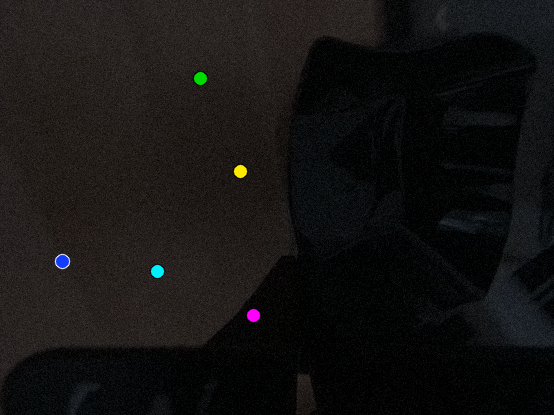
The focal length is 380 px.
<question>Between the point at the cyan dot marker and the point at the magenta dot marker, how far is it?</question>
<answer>8.5 cm.</answer>
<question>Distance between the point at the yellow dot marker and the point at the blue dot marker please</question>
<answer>7.2 cm.</answer>
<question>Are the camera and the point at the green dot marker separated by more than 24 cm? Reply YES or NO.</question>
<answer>NO.</answer>
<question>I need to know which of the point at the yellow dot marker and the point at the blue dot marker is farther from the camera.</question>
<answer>The point at the yellow dot marker.</answer>
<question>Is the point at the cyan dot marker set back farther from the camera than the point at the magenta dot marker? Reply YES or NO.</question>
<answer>YES.</answer>
